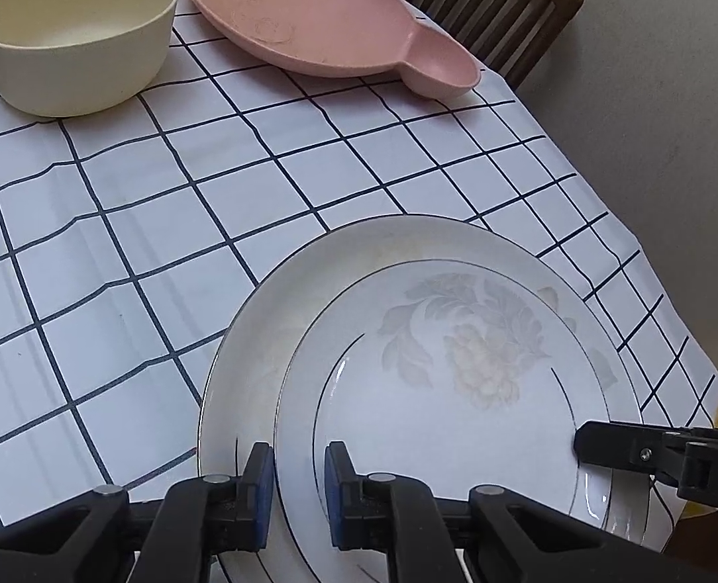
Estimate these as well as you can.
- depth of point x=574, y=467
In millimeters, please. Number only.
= 195
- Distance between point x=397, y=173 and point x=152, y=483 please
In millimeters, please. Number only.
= 203
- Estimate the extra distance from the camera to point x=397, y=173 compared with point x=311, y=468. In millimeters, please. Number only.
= 121
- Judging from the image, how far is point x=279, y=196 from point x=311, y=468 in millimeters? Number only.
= 136
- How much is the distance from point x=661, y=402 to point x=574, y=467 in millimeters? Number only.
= 124
